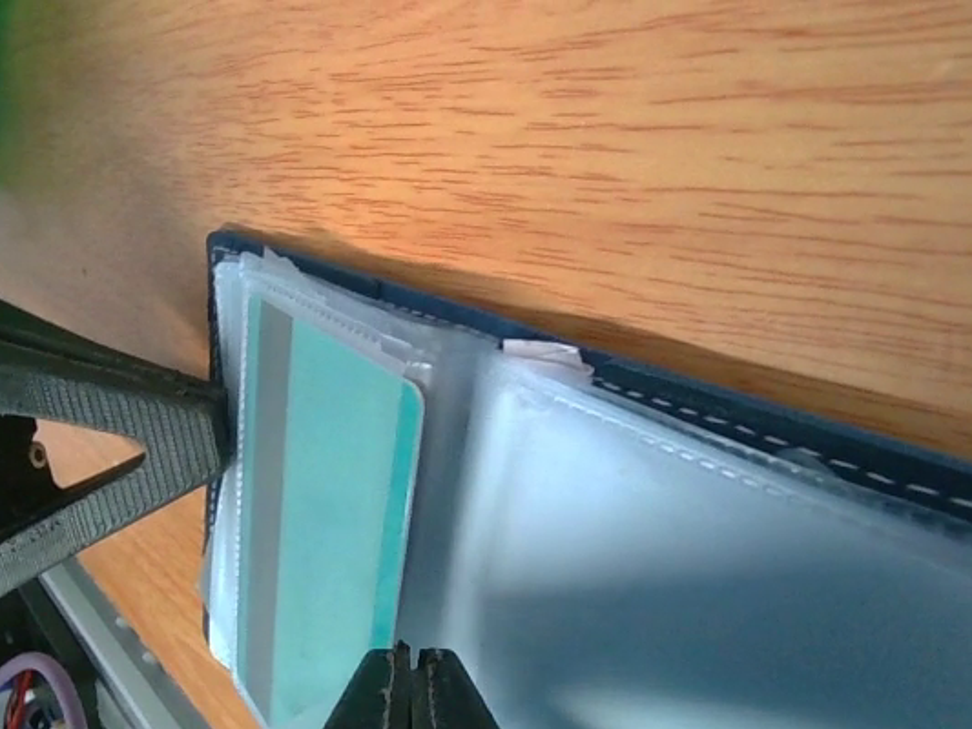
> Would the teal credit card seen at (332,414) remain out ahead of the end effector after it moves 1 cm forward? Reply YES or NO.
YES
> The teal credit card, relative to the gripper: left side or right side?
Left, as far as I can tell.
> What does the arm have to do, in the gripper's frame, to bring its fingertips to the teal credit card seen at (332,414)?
It's 1.2 cm to the left, 2.6 cm up and 3.1 cm forward.
